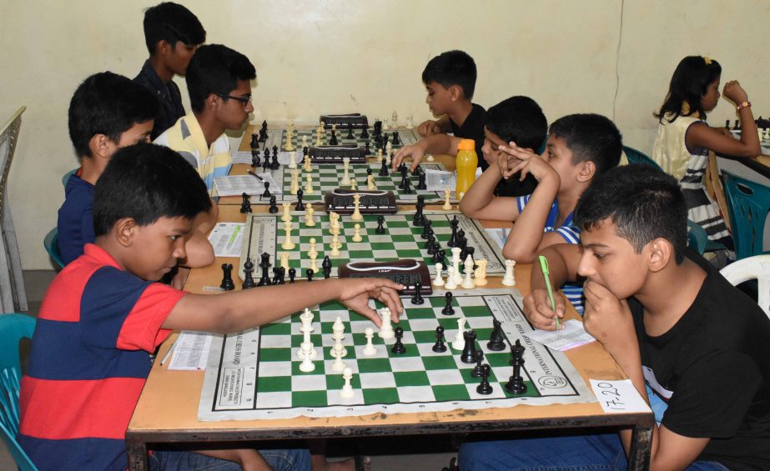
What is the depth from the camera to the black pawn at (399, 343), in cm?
208.6
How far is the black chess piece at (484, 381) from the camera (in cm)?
189.9
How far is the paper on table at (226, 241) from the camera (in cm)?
296.7
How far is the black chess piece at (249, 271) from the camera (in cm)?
249.2
